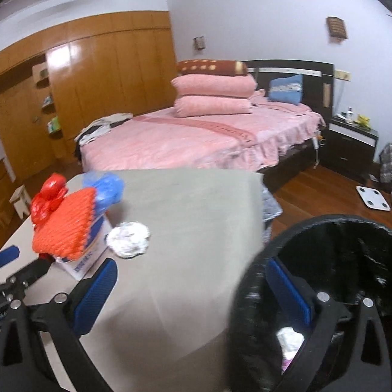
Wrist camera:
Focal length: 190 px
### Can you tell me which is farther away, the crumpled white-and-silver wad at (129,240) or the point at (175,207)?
the point at (175,207)

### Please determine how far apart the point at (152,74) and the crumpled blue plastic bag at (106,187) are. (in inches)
about 135.9 in

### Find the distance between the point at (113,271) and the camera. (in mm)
about 96 mm

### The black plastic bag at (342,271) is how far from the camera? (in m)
about 0.223 m

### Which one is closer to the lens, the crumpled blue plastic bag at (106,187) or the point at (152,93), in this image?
the crumpled blue plastic bag at (106,187)

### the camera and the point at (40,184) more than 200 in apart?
no

